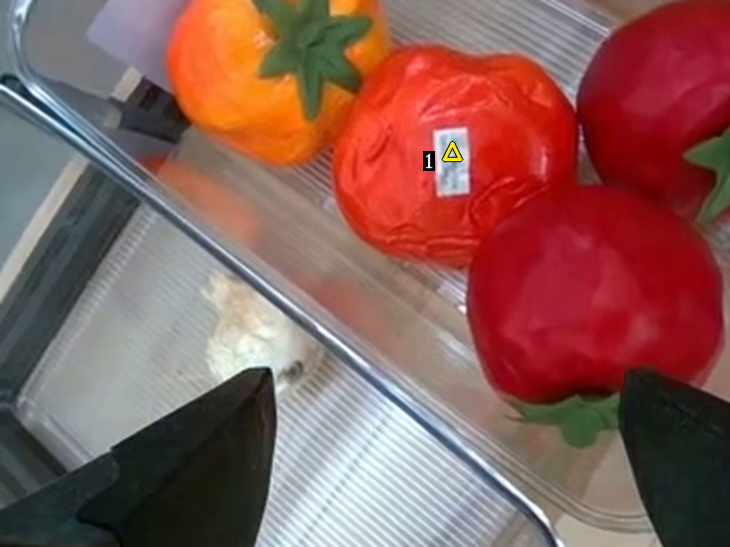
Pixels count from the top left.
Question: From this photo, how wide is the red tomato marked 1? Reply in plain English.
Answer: The breadth of the red tomato marked 1 is about 3.0 inches.

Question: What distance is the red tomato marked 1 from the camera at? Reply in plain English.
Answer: The depth of the red tomato marked 1 is 7.8 inches.

